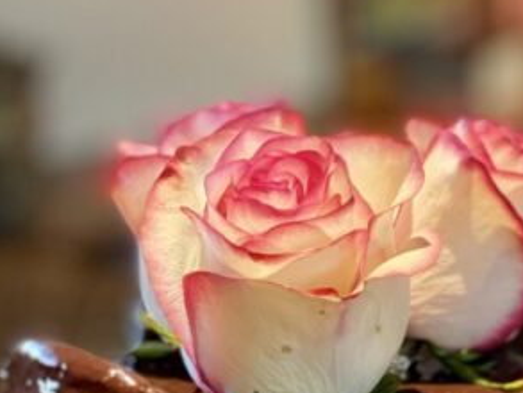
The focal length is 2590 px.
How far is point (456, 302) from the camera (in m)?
0.606
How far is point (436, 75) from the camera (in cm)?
226.8
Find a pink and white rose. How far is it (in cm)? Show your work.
Position in the image: (277, 252)
Opposite edges: (177, 120), (373, 384)
Span in pixels = sqrt((373 - 177)^2 + (384 - 120)^2) = 329 px
True span: about 7.2 cm
Depth = focal length * true span / span in pixels = 2590 * 7.2 / 329 = 56.7 cm
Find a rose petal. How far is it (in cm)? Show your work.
Position in the image: (291, 343)
Opposite edges: (193, 342), (398, 345)
Span in pixels = sqrt((398 - 193)^2 + (345 - 342)^2) = 205 px
True span: about 4.5 cm
Depth = focal length * true span / span in pixels = 2590 * 4.5 / 205 = 56.9 cm
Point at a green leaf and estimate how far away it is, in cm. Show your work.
Position in the image: (475, 370)
Opposite edges: (431, 349), (522, 390)
Span in pixels = sqrt((522 - 431)^2 + (390 - 349)^2) = 100 px
True span: about 2.4 cm
Depth = focal length * true span / span in pixels = 2590 * 2.4 / 100 = 62.2 cm
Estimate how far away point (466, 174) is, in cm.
59.5
